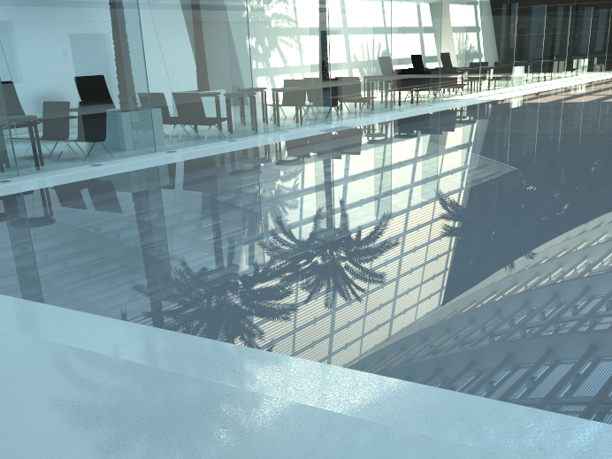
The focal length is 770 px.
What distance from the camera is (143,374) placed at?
13.6 feet

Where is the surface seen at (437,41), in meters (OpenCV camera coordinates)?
(3.62, -5.04, 22.76)

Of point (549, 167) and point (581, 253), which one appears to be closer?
point (581, 253)

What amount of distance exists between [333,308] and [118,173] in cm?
759

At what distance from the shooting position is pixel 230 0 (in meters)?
15.6

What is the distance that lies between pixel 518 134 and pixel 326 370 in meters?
11.8

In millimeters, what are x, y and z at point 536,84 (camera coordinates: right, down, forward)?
(8399, -5140, 29723)

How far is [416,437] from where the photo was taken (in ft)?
10.8

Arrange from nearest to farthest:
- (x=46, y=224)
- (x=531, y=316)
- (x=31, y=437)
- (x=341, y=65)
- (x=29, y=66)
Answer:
(x=31, y=437), (x=531, y=316), (x=46, y=224), (x=29, y=66), (x=341, y=65)

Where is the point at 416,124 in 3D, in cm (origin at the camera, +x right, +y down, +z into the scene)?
(245, -225, 1785)

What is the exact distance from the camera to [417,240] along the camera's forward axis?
7154 mm

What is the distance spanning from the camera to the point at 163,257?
22.6ft

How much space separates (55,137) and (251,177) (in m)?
3.34

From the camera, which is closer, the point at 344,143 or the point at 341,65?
the point at 344,143

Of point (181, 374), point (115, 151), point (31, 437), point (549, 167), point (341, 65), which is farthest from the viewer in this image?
point (341, 65)

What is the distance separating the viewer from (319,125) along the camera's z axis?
18.1 meters

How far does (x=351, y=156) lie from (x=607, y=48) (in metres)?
27.7

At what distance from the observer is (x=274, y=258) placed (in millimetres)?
6705

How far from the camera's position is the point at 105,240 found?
7.66 meters

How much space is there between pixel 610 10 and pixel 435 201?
3114 centimetres

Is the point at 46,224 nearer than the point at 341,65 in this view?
Yes

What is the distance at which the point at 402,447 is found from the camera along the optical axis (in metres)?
3.21

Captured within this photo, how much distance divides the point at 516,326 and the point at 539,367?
67 centimetres
